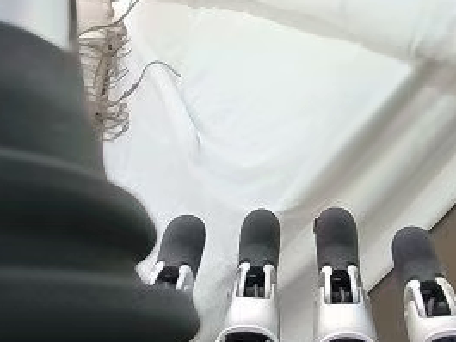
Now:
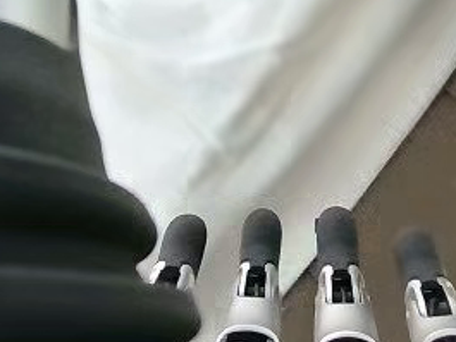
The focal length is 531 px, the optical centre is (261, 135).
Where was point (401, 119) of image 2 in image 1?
[372, 271]
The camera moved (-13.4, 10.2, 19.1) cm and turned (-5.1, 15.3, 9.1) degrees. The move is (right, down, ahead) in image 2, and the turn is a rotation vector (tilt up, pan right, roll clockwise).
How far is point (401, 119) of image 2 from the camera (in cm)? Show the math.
Same point in image 1: (372, 271)
Lens distortion: small
Corrected for the turn = (372, 271) rotated by (5.1, -15.3, -9.1) degrees = (244, 212)
Parallax in x = 244 − 401 = -157 px
Pixels from centre = 244 − 261 = -17 px
Depth = (focal length × move right − pixels from centre × move ahead) / parallax = (531 × (-13.4) − (-17) × 19.1) / (-157) = (-7115.4 − (-324.7)) / (-157) = -6790.7 / (-157) = 43.3 cm
